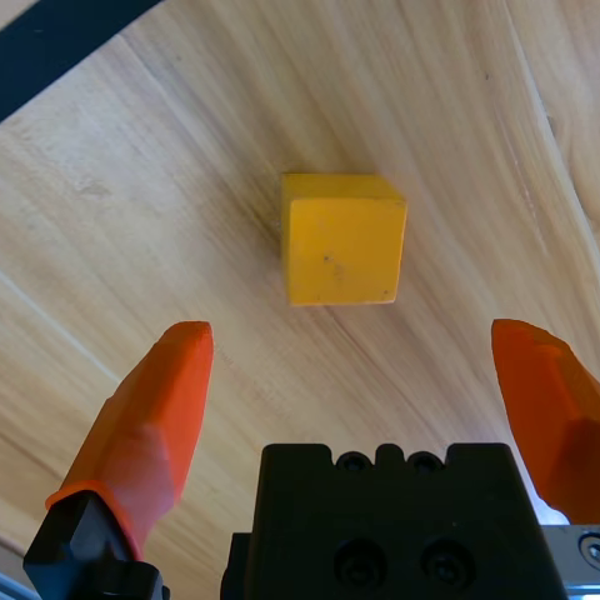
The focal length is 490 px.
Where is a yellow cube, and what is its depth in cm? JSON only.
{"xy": [343, 221], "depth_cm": 16.6}
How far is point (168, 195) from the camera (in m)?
0.190
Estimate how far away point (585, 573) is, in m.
0.073
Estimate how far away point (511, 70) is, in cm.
19.1
